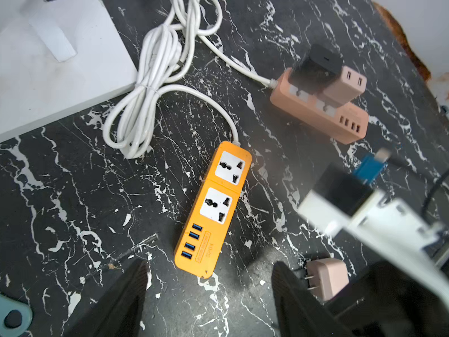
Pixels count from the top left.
1. What side-to-side motion aligns the claw with the pink strip at [320, 108]? (Unit: centimetres) No need to be exact. Write numbers in words.
right seventeen centimetres
2. How far left or right should I steer the arm to line up with the pink adapter at [345, 86]? (Unit: centimetres) No need to be exact. Write numbers in words.
right eighteen centimetres
3. What advance is still needed to bring the fingertips level with the pink strip at [320, 108]? (Unit: centimetres) No need to be exact. Write numbers in words.
twenty-three centimetres
4. What's the hand-relative offset to the black adapter at [316, 69]? (Unit: centimetres) No need to be exact. Write numbers in words.
right fourteen centimetres, up eight centimetres, forward twenty-one centimetres
